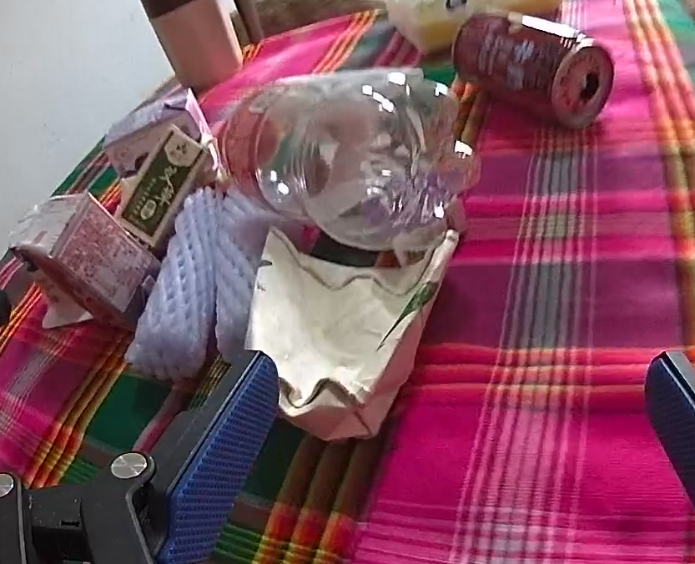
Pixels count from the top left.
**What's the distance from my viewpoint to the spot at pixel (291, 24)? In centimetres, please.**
67.7

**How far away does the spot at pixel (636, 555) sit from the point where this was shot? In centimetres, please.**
10.7

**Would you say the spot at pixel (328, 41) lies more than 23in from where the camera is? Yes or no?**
no

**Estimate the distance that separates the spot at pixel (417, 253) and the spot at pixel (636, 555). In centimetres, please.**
13.2

